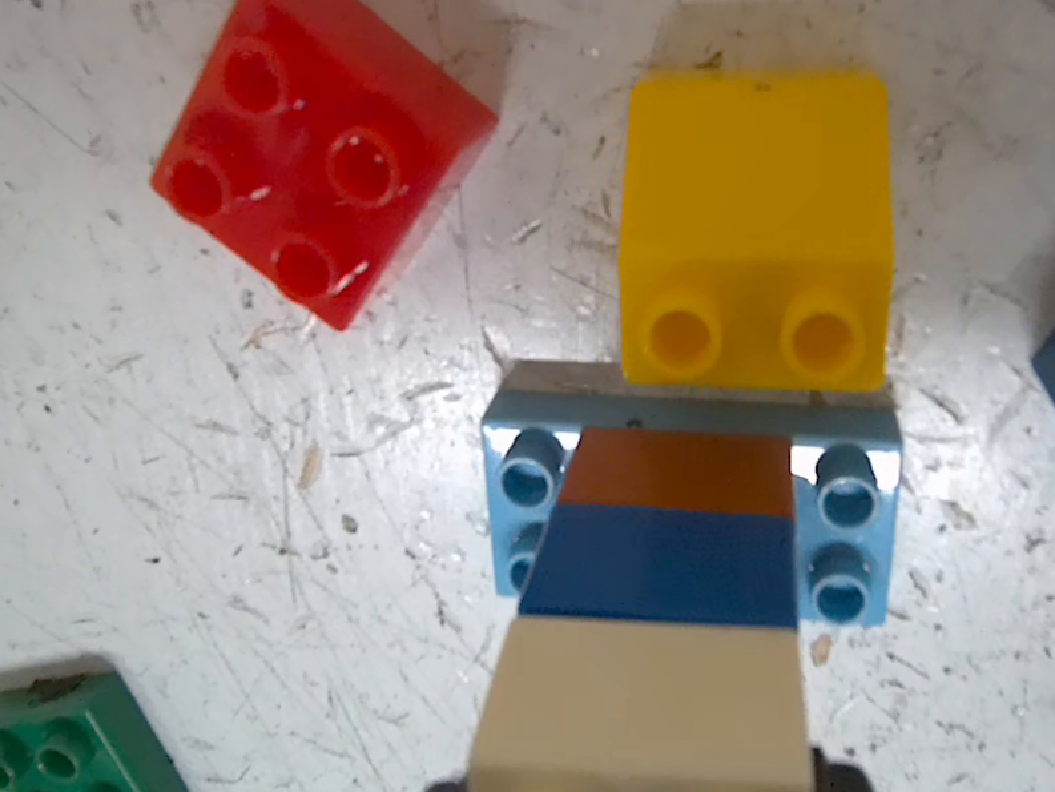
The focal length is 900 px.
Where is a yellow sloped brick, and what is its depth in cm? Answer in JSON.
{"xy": [756, 197], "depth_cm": 10.4}
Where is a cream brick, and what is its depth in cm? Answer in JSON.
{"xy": [645, 723], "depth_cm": 7.7}
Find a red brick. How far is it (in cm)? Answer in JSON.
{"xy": [319, 148], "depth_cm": 11.6}
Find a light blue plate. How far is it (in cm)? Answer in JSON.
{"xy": [845, 501], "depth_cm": 13.4}
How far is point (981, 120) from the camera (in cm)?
12.4
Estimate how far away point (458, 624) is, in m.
0.165
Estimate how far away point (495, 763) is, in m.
0.074
